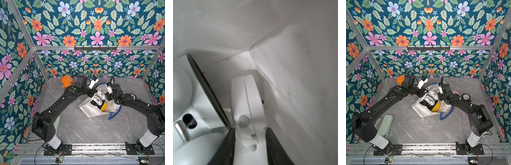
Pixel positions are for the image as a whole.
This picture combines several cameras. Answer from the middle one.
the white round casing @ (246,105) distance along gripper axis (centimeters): 2.9
